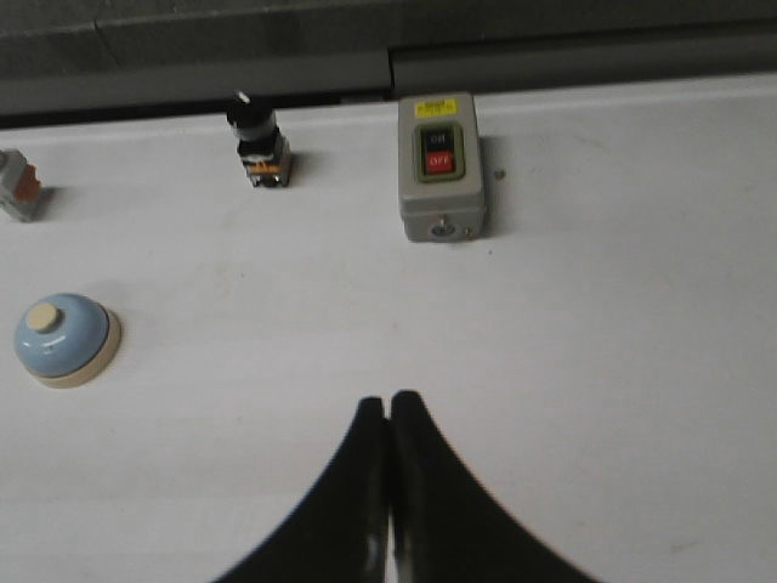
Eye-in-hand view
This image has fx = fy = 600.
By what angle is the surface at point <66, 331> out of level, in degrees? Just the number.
31

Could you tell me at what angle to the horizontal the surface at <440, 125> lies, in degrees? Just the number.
1

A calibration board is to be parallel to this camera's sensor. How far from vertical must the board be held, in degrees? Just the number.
57

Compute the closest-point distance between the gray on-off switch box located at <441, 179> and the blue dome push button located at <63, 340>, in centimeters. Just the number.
20.8

